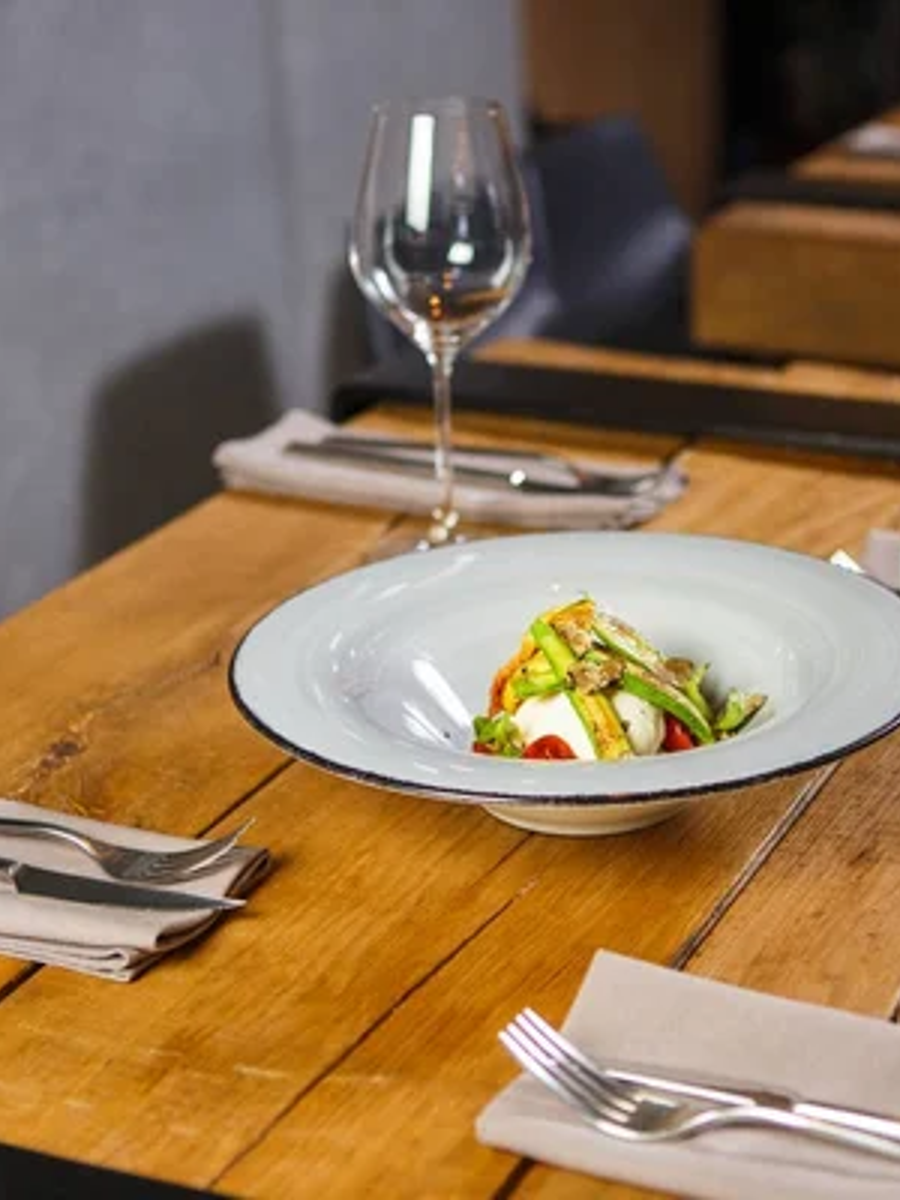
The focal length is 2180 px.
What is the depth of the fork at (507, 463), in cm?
138.8
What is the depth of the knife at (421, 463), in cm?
140.1
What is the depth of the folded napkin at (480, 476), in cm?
139.1
